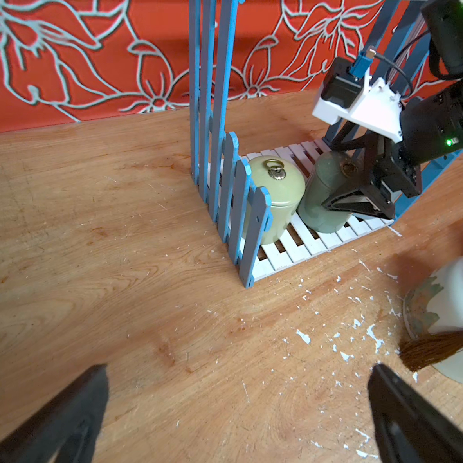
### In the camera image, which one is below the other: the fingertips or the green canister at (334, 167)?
The fingertips appear below the green canister at (334, 167) in the camera image.

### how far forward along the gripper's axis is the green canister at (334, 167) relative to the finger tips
The green canister at (334, 167): 28.2 cm.

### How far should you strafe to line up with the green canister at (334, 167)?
Something like 13.1 cm to the right.

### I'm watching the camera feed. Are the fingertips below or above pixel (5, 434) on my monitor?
In the photo, the fingertips are above pixel (5, 434).

